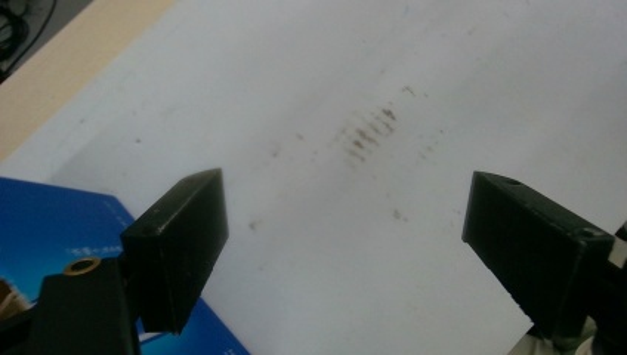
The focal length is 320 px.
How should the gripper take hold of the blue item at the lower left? It should close gently on an accessible edge of the item to avoid bending or crushing it.
From this vantage point, how far off is the point at (95, 85) in cm? 35.5 centimeters
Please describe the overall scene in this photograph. The photograph shows a pale work surface with several dark marks on it, viewed between two black gripper fingers. A blue item with some pale printing lies at the lower left, and a light wood-coloured edge runs across the upper left corner.
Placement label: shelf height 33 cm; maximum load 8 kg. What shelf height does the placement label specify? 33 cm
Camera distance of the brown smudges at (370, 132) in cm? 33.2 centimeters
What depth would a depth sensor at the camera report for the point at (34, 123) in cm? 35.2 centimeters
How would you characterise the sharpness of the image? The image is somewhat soft and lacks fine detail.
If I drew a straight line from the point at (385, 264) to the point at (488, 126), how long would it be in cm? 17.6 centimeters
